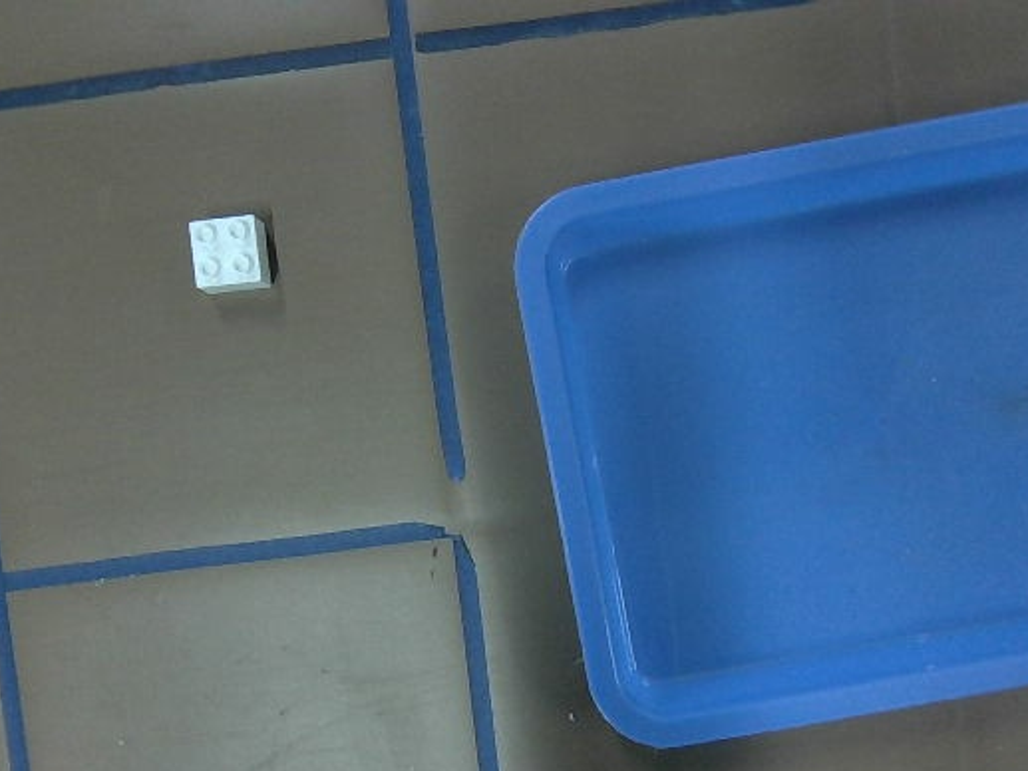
### Depth reading at the block, in centimeters? Round it.
Maybe 44 centimetres.

### Edge to edge, how wide is the block, in centimeters? Round it.
My estimate is 3 centimetres.

